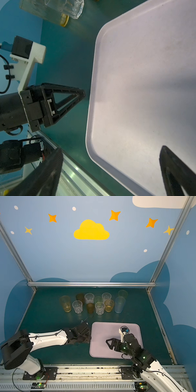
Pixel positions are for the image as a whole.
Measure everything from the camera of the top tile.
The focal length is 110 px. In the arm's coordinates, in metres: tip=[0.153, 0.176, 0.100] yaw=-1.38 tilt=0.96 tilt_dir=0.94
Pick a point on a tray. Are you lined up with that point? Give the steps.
Tray: pixel (171, 85)
Where the gripper would land, going straight down: (151, 135)
Error right in the picture ≈ 0.033 m
Error up in the picture ≈ 0.064 m
Picture right, in the arm's axes = (cos(yaw), sin(yaw)) = (cos(-1.38), sin(-1.38)) = (0.190, -0.982)
Picture up, in the arm's axes = (-sin(yaw), cos(yaw)) = (0.982, 0.190)
Move = error right × picture right + error up × picture up = 0.033 × (0.190, -0.982) + 0.064 × (0.982, 0.190) = (0.069, -0.020) m
Target = tip + move = (0.153, 0.176) + (0.069, -0.020) = (0.222, 0.156) m
Distance to move = √(0.069² + (-0.020)²) = 0.072 m
Lined up (within 0.02 m)? 0.072 ≥ 0.02, so no
